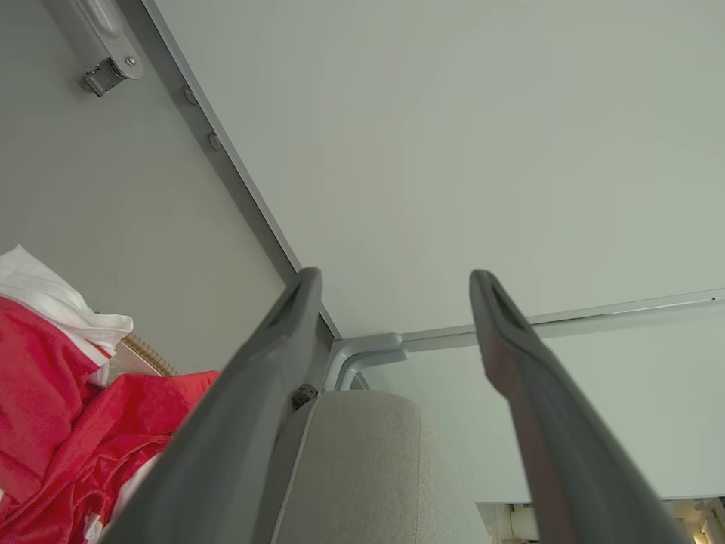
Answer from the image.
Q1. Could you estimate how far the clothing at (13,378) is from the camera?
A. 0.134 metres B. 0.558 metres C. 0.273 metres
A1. C

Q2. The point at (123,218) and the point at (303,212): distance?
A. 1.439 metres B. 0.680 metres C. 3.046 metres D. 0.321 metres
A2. D

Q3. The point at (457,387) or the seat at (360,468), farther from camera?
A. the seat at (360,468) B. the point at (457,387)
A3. B

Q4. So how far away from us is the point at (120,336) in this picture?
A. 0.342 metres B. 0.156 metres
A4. A

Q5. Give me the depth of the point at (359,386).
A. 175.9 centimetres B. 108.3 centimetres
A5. B

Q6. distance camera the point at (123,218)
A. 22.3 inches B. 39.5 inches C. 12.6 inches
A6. A

